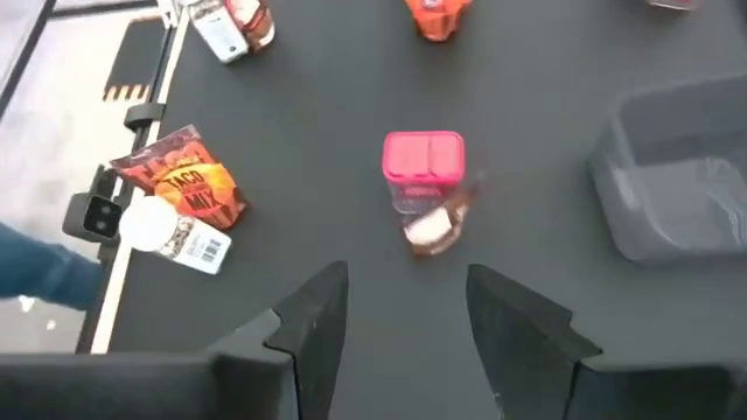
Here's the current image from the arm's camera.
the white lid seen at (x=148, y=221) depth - 31.6 centimeters
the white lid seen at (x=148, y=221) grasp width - 4.6 centimeters
